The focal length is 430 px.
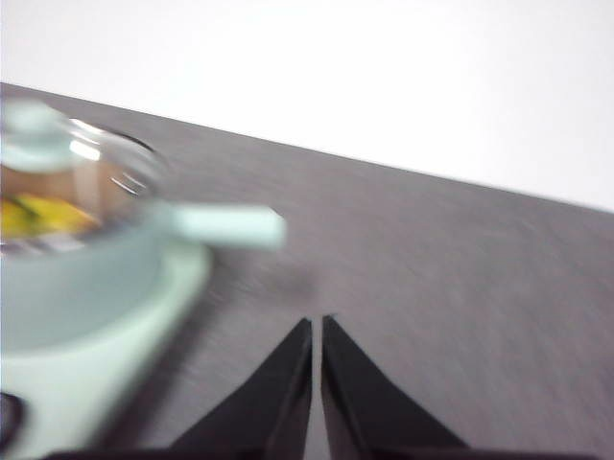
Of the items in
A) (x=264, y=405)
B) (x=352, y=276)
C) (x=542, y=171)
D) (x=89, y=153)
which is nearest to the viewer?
(x=264, y=405)

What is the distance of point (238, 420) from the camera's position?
74mm

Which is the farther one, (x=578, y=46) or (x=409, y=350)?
(x=578, y=46)

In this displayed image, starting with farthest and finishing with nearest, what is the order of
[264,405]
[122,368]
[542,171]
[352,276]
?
[542,171]
[352,276]
[122,368]
[264,405]

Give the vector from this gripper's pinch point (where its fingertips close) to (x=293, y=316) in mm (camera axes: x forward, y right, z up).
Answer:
(284, -21, -54)

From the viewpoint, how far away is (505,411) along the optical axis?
0.35 m

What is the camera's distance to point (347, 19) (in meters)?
0.64

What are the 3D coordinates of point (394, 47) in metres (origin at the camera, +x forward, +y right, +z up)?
(0.644, 0.119, 0.269)

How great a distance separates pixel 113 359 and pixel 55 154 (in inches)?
5.29

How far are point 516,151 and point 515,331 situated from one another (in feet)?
1.17

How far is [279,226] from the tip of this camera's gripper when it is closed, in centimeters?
20.5

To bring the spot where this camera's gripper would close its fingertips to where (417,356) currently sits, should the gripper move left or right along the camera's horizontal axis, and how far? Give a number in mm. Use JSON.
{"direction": "right", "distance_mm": 92}

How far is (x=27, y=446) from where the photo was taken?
22.1cm

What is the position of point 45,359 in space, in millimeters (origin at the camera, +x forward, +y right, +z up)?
(266, -165, -80)

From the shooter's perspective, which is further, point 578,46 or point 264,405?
point 578,46

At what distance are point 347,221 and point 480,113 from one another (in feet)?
0.95

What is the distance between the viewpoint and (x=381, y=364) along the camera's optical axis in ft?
1.23

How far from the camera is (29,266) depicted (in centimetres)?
23.8

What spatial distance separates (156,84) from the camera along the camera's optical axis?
0.74 metres

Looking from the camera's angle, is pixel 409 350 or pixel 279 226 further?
pixel 409 350

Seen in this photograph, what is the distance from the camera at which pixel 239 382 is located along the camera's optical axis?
1.111 ft

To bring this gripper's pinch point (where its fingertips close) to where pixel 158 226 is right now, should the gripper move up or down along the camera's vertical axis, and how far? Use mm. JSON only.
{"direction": "up", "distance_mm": 31}

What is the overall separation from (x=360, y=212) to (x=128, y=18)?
48.8 centimetres

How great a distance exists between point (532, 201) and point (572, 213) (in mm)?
59

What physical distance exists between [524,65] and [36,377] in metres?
0.67

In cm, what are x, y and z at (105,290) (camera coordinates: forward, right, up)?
(27.3, -13.2, -3.9)

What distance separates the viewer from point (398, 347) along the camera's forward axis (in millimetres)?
395
